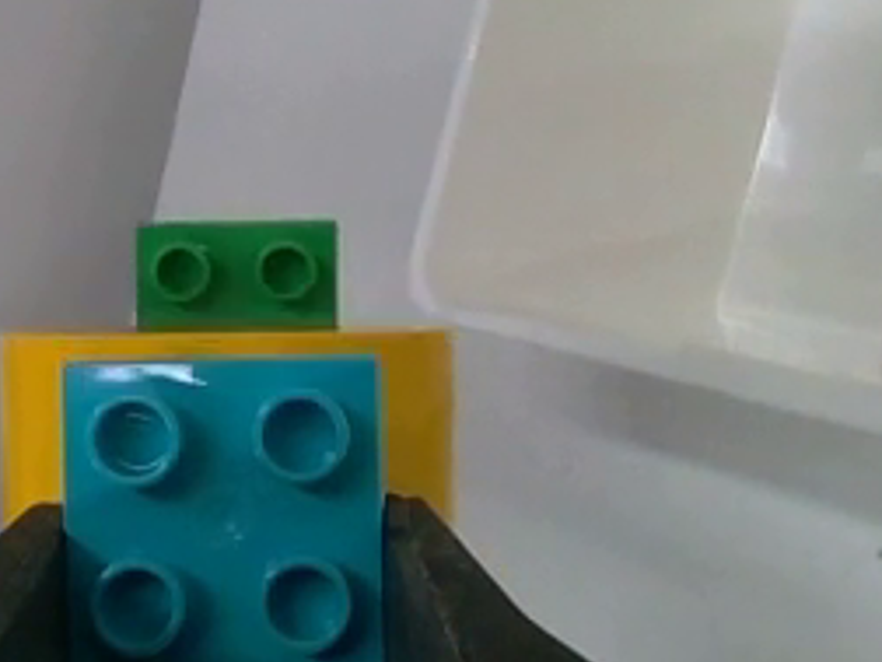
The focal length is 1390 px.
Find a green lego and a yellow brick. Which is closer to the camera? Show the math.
Green lego: at (201, 271), depth ≈ 19.8 cm
Yellow brick: at (411, 355), depth ≈ 17.4 cm
Comparison: 17.4 < 19.8
Closer: yellow brick
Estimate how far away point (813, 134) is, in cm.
35.0
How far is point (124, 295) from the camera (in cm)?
79.4
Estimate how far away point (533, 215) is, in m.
0.340
